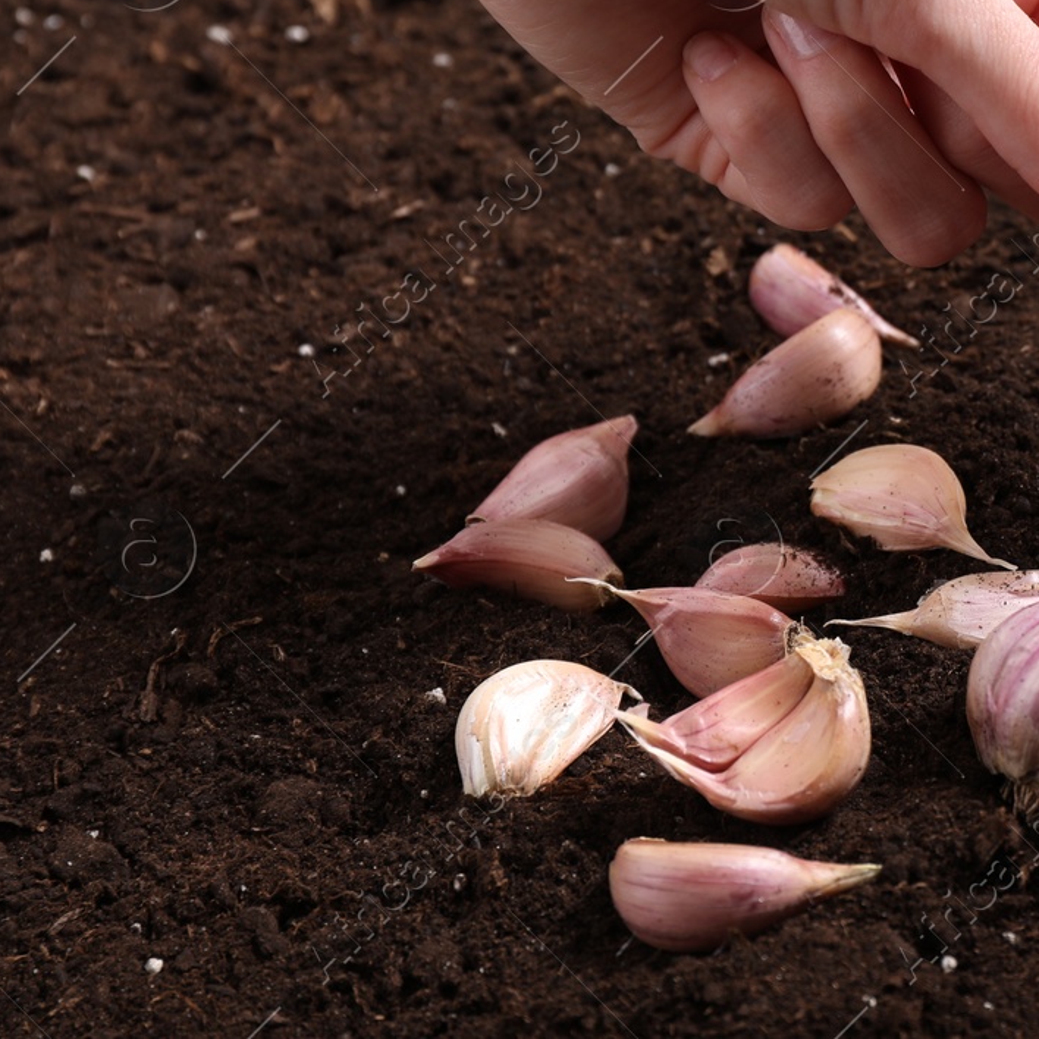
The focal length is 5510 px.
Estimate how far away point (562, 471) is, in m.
0.815
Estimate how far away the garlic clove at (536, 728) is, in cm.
77.5
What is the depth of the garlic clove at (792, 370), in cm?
82.7
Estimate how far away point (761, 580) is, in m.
0.795
